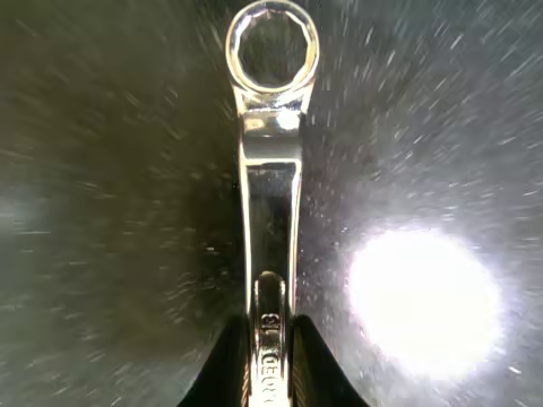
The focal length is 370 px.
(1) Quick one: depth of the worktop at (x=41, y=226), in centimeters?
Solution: 12.1 cm
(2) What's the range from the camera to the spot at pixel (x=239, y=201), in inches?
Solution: 4.7 in
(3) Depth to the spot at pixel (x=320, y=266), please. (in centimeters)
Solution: 12.2 cm
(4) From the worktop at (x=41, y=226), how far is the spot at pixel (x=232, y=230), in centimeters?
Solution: 6.5 cm
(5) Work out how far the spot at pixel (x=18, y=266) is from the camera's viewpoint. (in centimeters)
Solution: 12.2 cm
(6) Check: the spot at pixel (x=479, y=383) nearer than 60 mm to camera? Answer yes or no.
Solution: No
